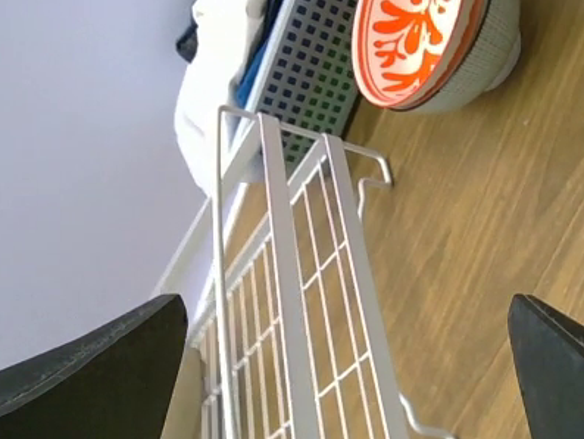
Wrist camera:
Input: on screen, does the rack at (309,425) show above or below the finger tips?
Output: Below.
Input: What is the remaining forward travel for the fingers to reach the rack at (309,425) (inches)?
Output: About 1.0 inches.
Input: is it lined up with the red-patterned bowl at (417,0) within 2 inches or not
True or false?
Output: False.
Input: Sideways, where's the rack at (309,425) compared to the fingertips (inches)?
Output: 0.9 inches to the left.
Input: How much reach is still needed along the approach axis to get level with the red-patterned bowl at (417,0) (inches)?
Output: About 11.1 inches.
